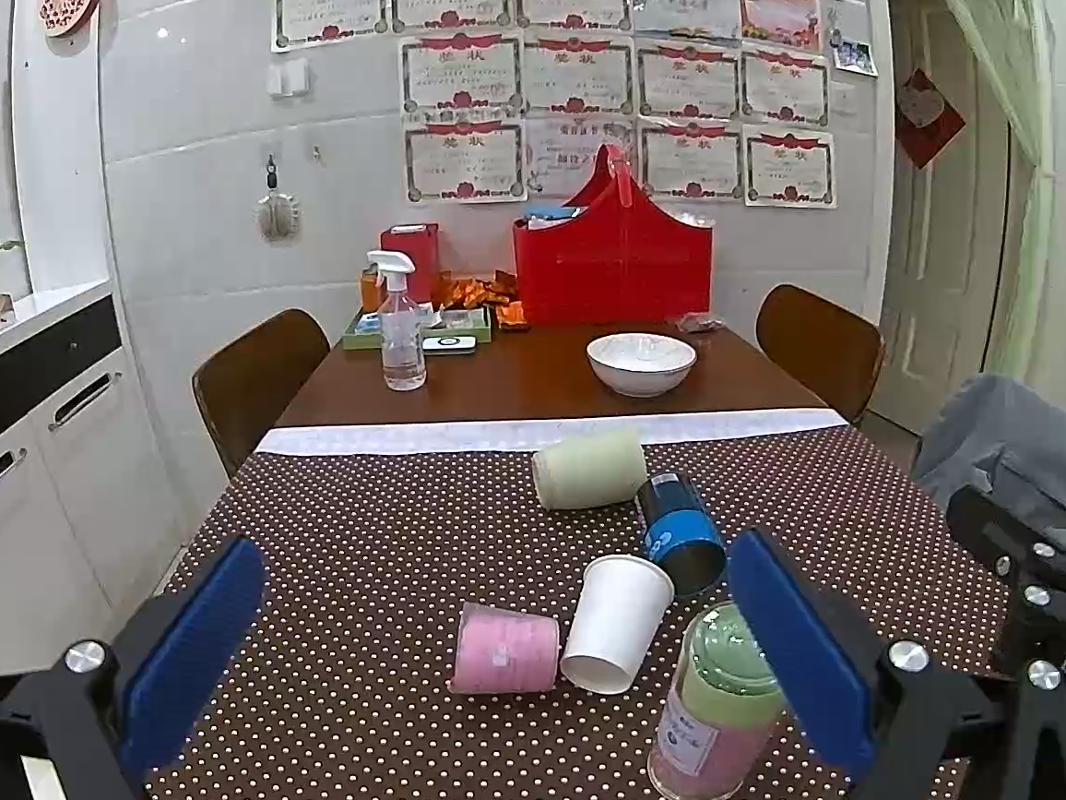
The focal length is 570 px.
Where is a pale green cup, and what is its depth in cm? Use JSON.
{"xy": [588, 469], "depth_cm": 55.5}
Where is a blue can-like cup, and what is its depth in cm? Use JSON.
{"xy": [679, 533], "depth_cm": 44.1}
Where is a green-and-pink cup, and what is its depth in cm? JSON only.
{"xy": [716, 709], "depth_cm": 22.8}
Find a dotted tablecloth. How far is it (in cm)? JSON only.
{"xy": [397, 773], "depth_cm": 30.7}
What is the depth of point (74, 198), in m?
1.196
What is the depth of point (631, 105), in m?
1.193
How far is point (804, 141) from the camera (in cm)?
121.2
